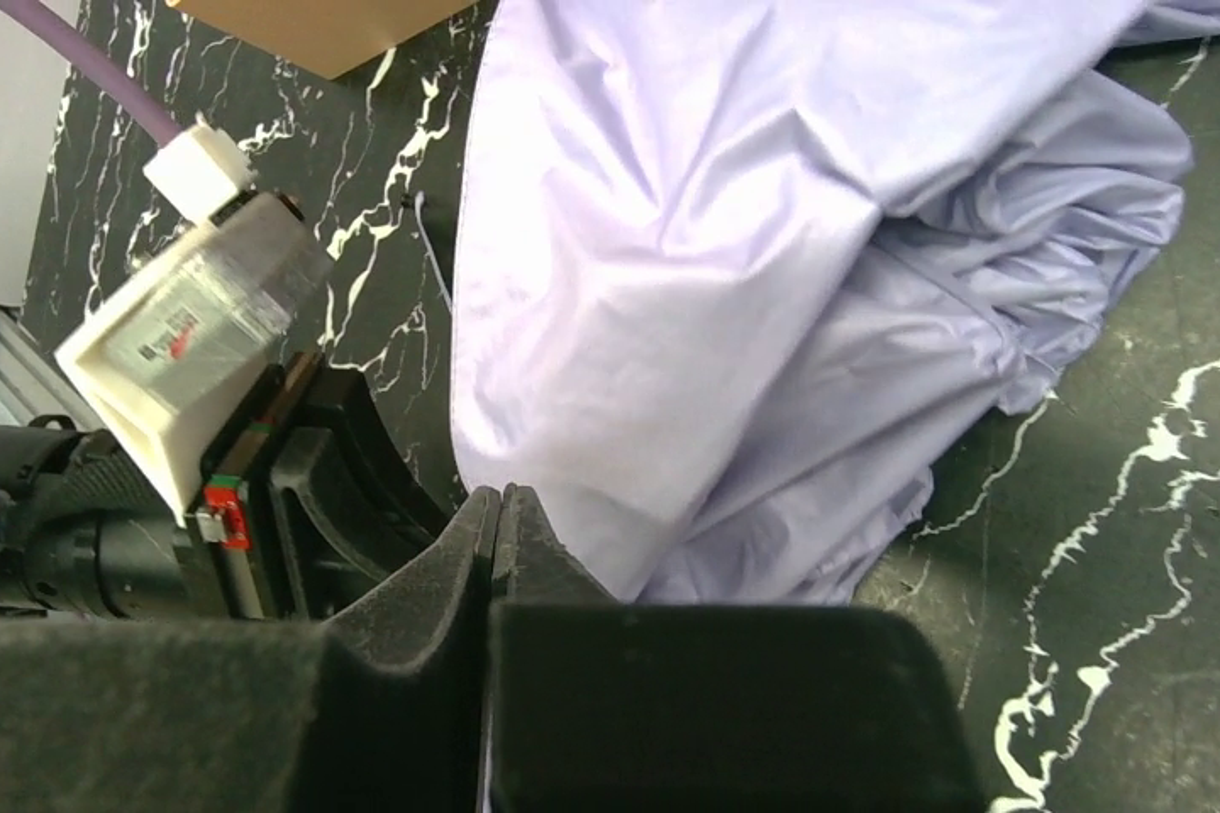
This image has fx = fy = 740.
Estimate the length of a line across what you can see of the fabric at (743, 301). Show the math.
Actual span: about 17.8 cm
Opposite edges: (454, 301), (1112, 301)
Apparent span = 1112 - 454 = 658 px
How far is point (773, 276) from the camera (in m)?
0.146
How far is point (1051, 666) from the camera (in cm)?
21.5
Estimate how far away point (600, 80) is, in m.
0.171
